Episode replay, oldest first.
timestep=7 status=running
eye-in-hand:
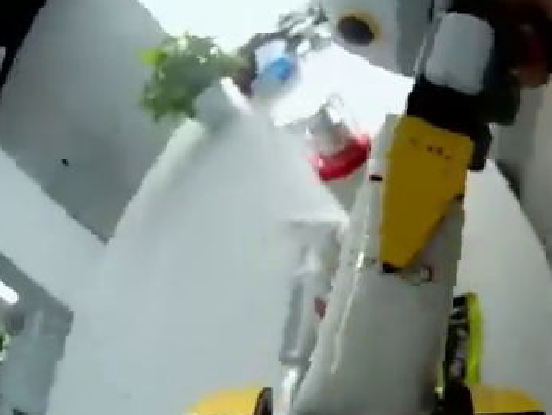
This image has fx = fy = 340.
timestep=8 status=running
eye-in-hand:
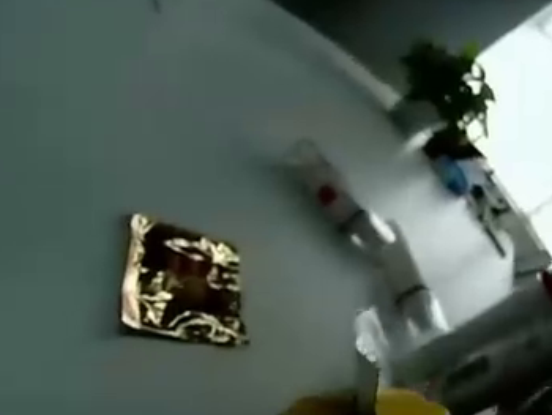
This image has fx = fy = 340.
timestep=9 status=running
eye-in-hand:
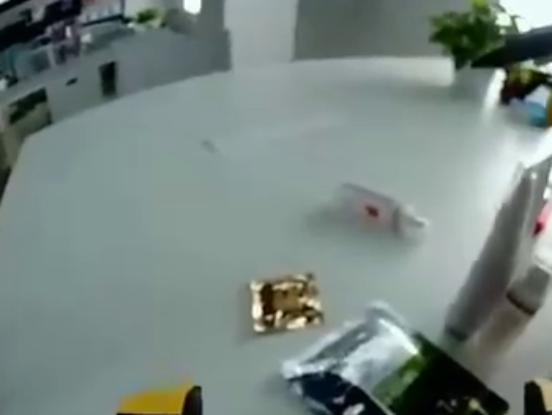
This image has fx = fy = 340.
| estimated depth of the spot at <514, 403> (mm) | 186 |
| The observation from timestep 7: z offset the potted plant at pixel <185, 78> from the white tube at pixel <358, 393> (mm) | 864 |
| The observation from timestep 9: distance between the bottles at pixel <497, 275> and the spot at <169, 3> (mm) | 5486 |
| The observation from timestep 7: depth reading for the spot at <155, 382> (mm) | 392 |
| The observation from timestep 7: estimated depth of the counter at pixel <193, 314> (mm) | 431 |
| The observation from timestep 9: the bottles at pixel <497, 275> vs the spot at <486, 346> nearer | bottles at pixel <497, 275> |
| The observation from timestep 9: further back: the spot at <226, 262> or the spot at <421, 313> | spot at <226, 262> |
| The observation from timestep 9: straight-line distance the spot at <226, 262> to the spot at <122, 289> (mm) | 120 |
